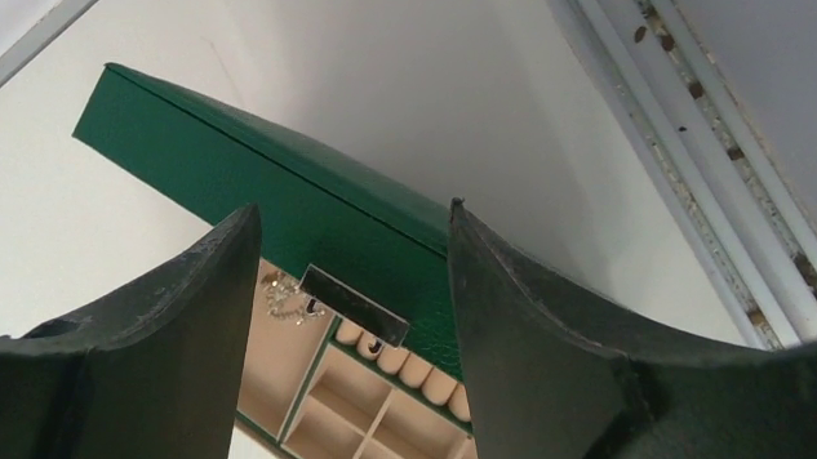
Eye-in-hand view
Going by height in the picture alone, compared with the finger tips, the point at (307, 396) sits lower.
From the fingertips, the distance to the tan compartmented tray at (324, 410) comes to 26 cm.
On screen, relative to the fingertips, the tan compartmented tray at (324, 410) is lower.
